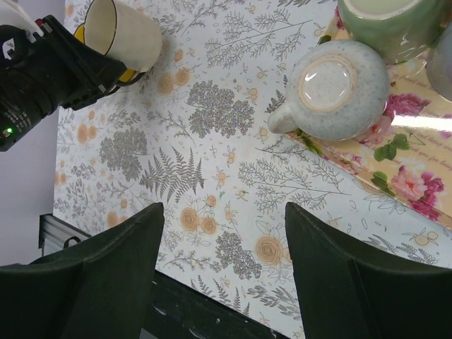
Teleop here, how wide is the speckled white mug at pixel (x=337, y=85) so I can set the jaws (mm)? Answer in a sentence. The breadth of the speckled white mug at pixel (x=337, y=85) is about 89 millimeters.
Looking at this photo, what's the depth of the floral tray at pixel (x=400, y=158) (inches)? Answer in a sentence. The floral tray at pixel (x=400, y=158) appears at a camera distance of 11.5 inches.
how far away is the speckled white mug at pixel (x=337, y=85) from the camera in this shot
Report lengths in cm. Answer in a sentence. From the lens, the speckled white mug at pixel (x=337, y=85) is about 24.3 centimeters away.
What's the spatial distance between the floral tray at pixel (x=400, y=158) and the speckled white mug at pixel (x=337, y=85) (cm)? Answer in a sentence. Going straight from the floral tray at pixel (x=400, y=158) to the speckled white mug at pixel (x=337, y=85) covers 11.8 centimeters.
